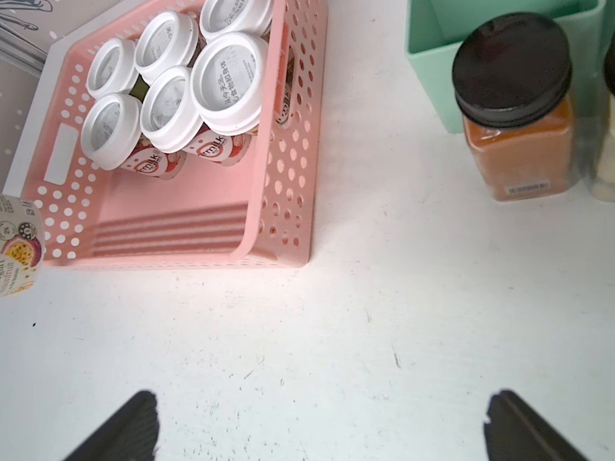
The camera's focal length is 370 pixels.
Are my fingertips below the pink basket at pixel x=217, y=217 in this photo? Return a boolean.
true
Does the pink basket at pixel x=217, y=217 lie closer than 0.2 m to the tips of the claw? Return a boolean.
false
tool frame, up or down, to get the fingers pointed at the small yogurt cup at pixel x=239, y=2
up
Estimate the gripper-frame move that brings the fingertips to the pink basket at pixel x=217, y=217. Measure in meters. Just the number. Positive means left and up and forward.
[+0.099, -0.086, +0.244]
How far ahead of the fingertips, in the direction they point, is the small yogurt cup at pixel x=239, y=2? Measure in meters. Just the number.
0.285
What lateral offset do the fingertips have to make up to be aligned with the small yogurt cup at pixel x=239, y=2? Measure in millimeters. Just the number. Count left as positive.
+70
